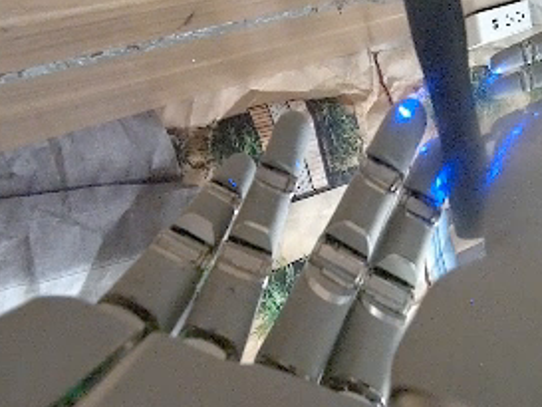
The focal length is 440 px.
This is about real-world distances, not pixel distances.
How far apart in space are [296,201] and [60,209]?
28.7cm

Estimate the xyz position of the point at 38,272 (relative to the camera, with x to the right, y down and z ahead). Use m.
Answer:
(-0.256, 0.075, 0.518)

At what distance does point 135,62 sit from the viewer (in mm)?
335

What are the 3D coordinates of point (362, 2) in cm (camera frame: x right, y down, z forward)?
(7.9, -15.3, 38.9)

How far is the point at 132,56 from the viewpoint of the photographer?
317 mm

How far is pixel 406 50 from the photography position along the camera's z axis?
718 millimetres

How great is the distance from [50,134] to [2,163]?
6.3 cm

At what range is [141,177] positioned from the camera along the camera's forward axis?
561 mm

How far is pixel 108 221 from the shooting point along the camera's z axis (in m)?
0.56

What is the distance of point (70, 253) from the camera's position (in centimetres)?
53.6

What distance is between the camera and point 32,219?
515 millimetres

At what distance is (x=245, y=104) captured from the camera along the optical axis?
0.60 metres

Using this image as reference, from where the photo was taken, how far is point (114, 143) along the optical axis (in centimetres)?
54.8

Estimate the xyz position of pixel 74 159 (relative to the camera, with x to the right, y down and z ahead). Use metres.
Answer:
(-0.217, -0.041, 0.532)
